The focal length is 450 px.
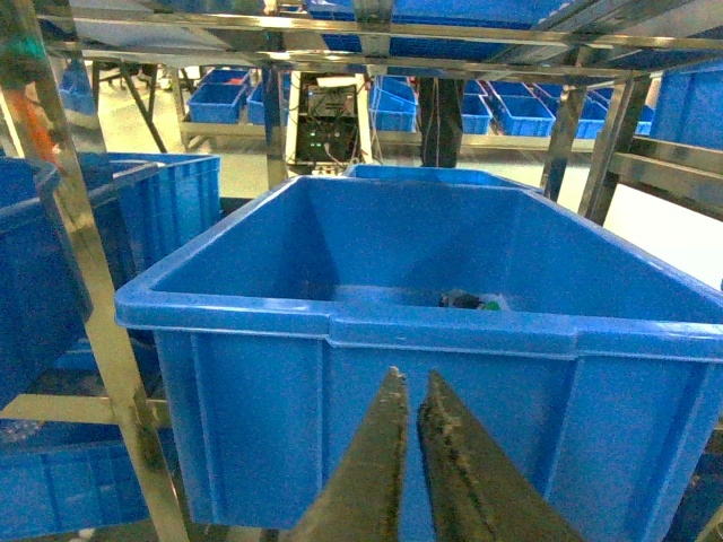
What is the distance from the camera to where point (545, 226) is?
22.07 inches

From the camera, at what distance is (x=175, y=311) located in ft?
0.741

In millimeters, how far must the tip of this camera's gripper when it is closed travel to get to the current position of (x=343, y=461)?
33

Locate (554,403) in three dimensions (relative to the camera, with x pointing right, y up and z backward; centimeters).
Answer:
(9.9, -6.6, -24.1)

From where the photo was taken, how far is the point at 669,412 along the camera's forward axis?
0.246m

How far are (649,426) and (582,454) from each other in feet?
0.128

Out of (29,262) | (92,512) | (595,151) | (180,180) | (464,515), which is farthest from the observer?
(595,151)

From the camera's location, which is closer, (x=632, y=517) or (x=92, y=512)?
(x=632, y=517)

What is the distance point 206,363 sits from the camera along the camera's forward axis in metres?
0.242

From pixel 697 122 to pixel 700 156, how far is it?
0.181 m

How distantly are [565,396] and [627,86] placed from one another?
35.93 inches

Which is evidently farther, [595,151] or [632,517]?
[595,151]

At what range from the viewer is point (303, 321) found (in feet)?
0.731

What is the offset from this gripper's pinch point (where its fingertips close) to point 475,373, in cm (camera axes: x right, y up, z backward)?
(4.6, -2.5, -13.4)

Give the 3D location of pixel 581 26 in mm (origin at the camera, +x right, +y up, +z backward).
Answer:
(247, 297, -525)

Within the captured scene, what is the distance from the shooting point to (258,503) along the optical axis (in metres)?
0.286

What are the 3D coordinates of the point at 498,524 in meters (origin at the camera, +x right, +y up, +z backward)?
(0.017, -0.033, -0.060)

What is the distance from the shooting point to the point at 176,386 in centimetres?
25.4

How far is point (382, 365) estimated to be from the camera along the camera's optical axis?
0.236 m

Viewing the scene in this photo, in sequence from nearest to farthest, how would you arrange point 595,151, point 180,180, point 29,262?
point 29,262 → point 180,180 → point 595,151

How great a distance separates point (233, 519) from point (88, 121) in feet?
0.988

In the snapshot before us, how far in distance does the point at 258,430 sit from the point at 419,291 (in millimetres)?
471

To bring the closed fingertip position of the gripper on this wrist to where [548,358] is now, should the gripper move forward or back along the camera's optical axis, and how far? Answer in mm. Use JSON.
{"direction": "forward", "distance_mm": 128}

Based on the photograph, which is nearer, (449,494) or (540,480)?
(449,494)

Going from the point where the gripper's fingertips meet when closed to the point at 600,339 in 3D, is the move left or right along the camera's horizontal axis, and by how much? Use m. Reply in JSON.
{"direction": "right", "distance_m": 0.103}

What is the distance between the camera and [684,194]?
0.773 meters

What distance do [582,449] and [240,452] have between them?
0.198m
